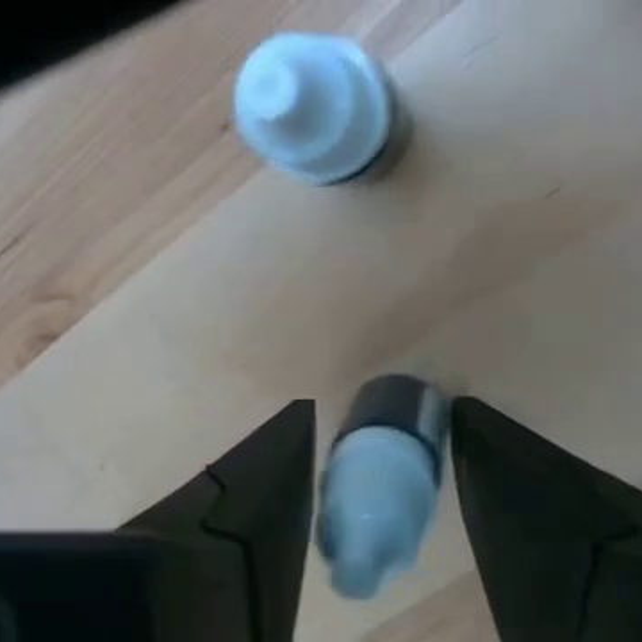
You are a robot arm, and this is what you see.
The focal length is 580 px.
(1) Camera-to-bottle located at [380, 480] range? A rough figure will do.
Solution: 3 inches.
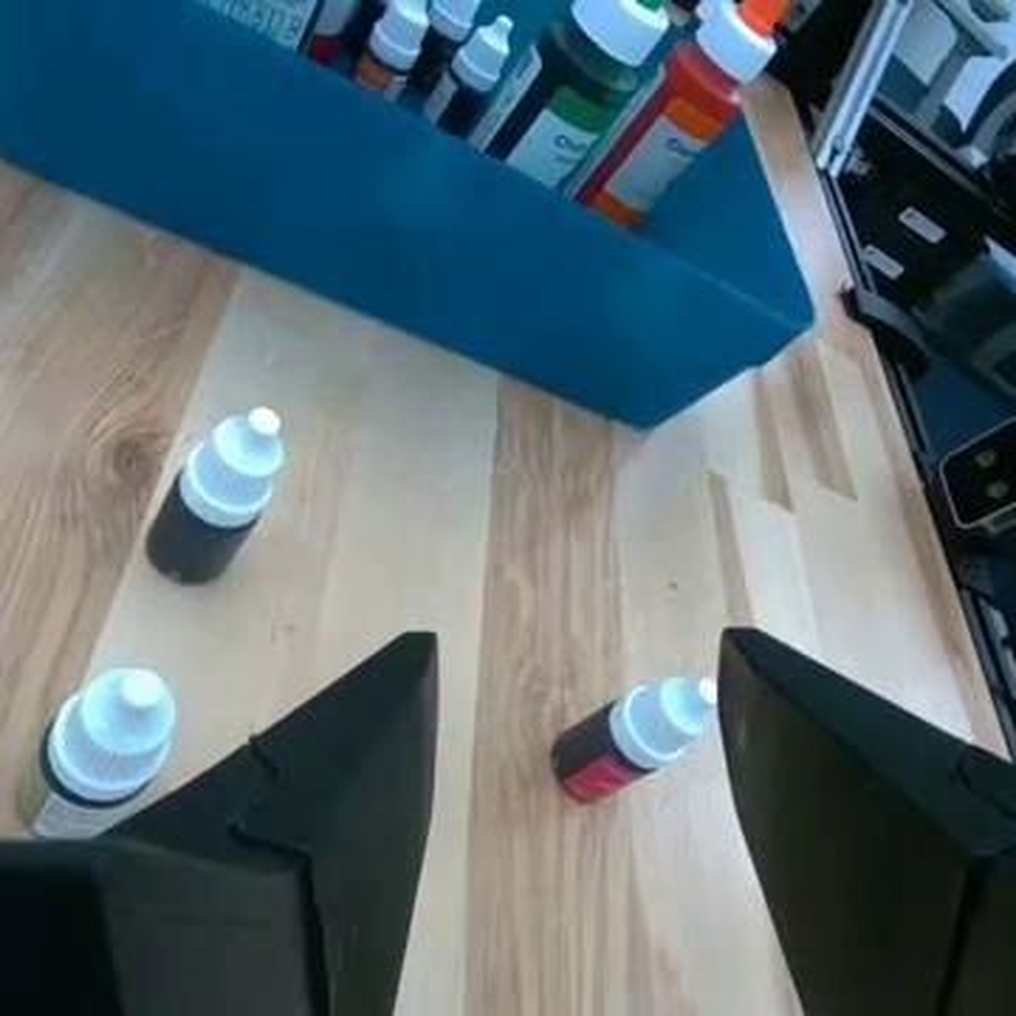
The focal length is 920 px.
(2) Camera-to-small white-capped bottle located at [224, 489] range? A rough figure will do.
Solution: 7 inches.
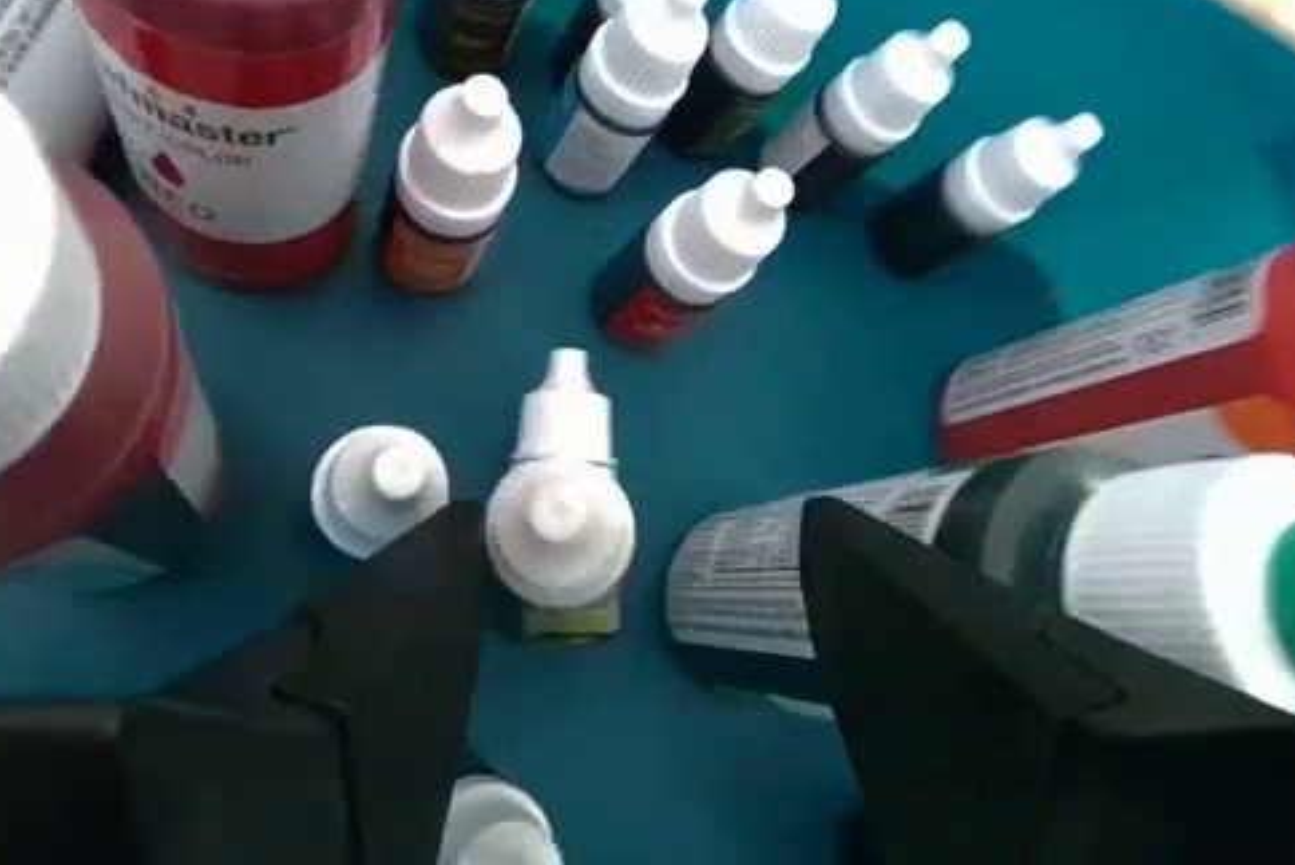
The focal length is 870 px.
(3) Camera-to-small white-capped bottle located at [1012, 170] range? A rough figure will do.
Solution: 6 inches.
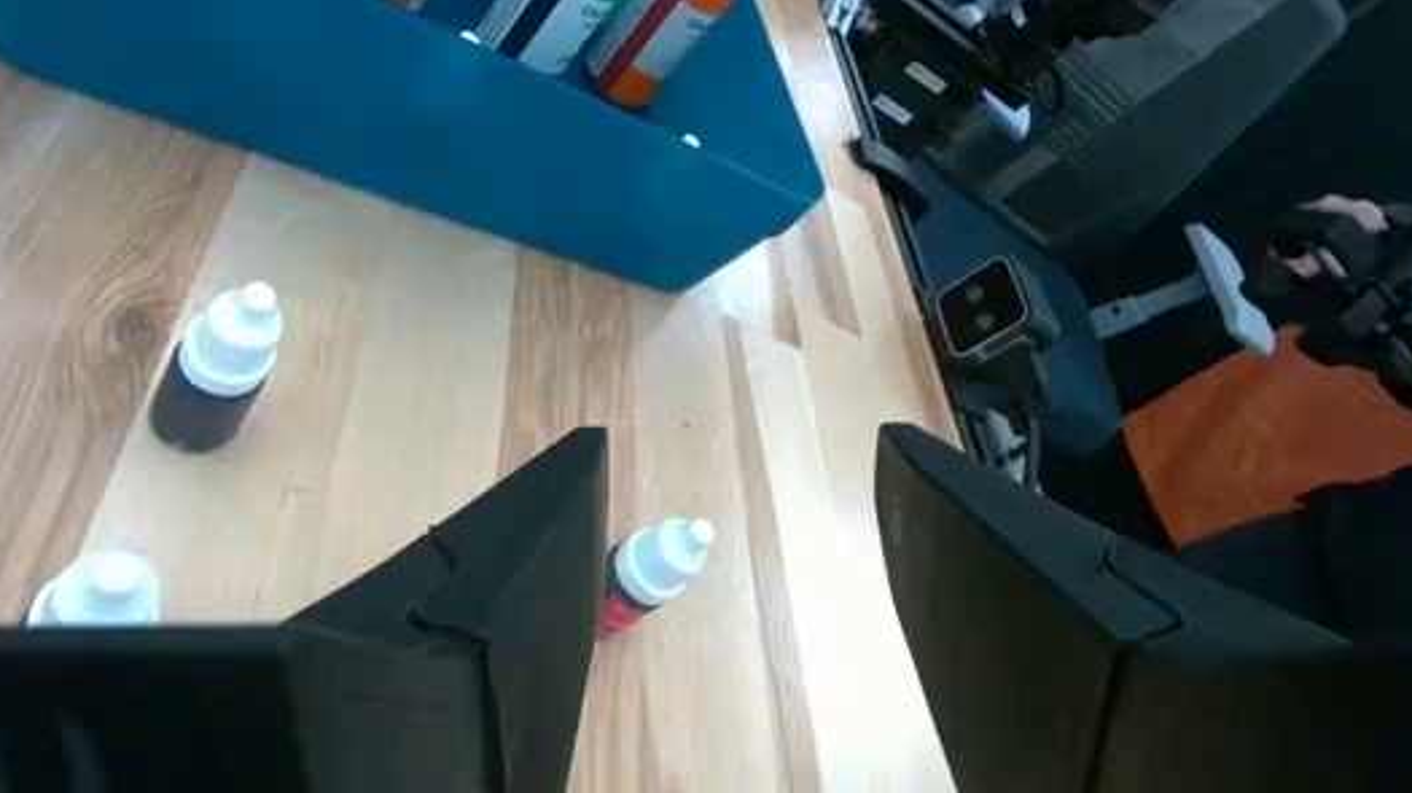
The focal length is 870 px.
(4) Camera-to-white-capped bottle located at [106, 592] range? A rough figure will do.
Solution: 5 inches.
